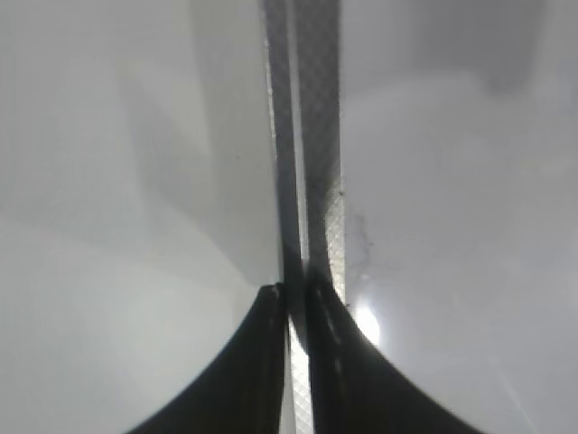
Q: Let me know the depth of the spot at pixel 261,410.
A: 7.0 cm.
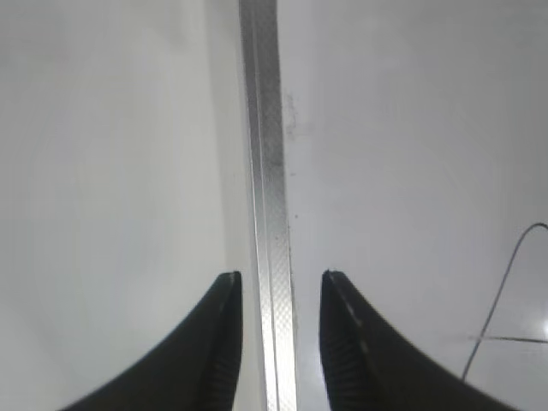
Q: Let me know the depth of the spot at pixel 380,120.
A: 25.2 cm.
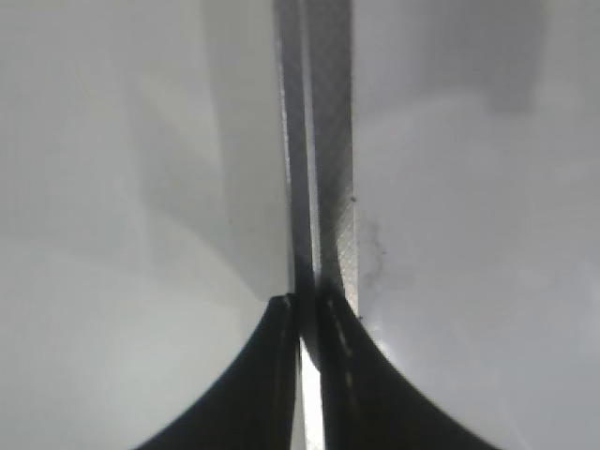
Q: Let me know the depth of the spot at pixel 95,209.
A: 14.5 cm.
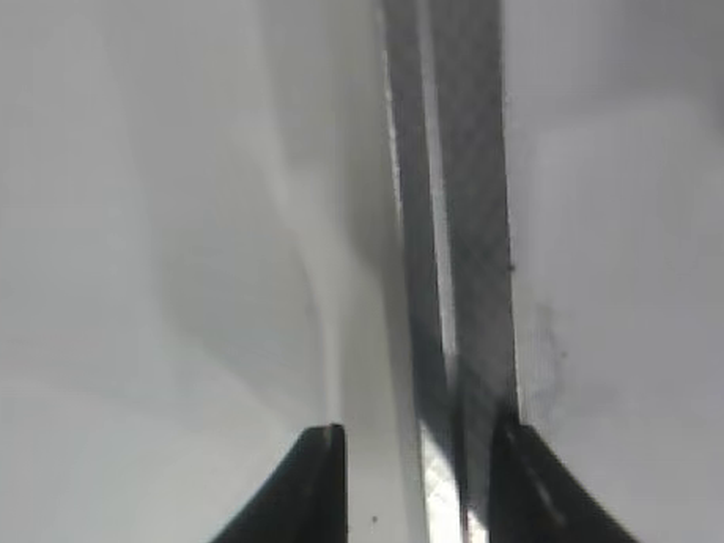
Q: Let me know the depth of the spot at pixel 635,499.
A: 16.1 cm.
